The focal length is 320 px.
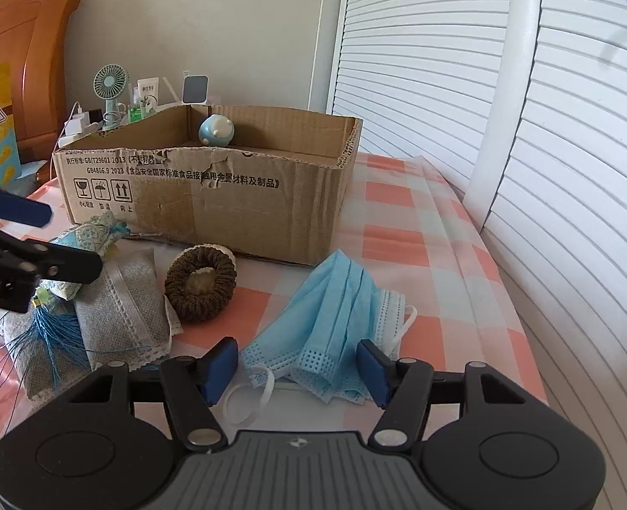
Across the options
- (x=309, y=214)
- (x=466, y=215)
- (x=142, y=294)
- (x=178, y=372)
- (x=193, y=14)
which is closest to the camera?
(x=178, y=372)

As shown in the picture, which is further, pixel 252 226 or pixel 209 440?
pixel 252 226

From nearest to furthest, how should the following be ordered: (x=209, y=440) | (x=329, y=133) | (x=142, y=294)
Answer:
(x=209, y=440) → (x=142, y=294) → (x=329, y=133)

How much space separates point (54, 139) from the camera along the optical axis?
0.598 metres

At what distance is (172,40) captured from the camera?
29.14 inches

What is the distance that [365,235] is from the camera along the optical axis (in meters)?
0.270

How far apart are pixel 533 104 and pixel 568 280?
19.1cm

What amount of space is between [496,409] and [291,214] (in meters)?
0.160

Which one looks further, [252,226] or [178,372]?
[252,226]

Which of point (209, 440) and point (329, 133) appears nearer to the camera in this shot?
point (209, 440)

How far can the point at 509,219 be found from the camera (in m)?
0.317

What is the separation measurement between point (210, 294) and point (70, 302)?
0.290 feet

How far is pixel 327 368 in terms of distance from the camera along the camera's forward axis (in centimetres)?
13.5

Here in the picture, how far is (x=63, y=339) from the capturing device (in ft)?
0.416

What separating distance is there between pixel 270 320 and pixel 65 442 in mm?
142

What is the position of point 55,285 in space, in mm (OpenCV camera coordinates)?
(-149, 15, 137)

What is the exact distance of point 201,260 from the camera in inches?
7.08

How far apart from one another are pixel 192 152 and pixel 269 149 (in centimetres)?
24.5

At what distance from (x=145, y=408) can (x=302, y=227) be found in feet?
0.459

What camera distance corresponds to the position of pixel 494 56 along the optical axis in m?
0.325

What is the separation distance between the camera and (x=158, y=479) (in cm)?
4.3

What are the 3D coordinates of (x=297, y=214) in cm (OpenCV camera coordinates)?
(-1.0, -2.5, 19.6)

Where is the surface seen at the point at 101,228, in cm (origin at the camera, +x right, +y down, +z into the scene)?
(-13.9, -1.9, 17.5)
